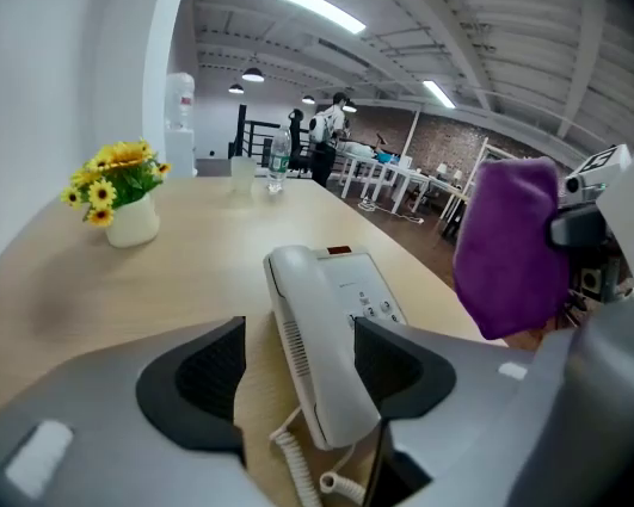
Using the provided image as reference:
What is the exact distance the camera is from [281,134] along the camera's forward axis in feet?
1.568

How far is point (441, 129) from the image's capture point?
353.0cm

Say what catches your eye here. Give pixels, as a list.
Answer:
- coiled cord (307, 477)

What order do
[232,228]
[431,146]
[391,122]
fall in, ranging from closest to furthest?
[232,228]
[431,146]
[391,122]

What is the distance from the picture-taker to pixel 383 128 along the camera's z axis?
452.8 cm

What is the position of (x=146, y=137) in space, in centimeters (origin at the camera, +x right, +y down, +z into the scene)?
(-83.3, -55.8, 54.6)

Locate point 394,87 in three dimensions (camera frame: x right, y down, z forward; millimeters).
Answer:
(2237, -4372, 3539)

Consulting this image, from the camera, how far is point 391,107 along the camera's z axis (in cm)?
419.4

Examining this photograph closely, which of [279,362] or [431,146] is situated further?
[431,146]

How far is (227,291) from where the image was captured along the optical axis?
23.5 centimetres

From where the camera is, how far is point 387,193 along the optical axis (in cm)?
423.6

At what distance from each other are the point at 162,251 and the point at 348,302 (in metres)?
0.308

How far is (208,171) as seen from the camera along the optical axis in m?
3.054

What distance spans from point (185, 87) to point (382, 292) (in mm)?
1896

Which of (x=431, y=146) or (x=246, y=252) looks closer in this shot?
(x=246, y=252)

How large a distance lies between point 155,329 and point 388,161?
3.909 meters

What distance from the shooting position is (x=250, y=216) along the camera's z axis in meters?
0.407

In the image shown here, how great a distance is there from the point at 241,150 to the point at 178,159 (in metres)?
2.857
